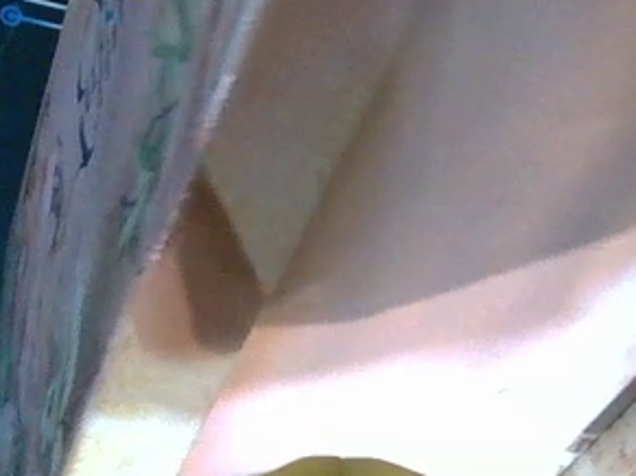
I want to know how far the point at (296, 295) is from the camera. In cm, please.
9.7 cm.
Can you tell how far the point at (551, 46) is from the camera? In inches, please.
3.1 in.
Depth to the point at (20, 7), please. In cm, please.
73.7 cm.
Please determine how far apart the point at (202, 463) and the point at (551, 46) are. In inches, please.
2.8 in.
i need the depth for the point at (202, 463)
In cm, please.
11.6 cm.
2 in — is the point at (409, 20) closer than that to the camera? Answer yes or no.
No.
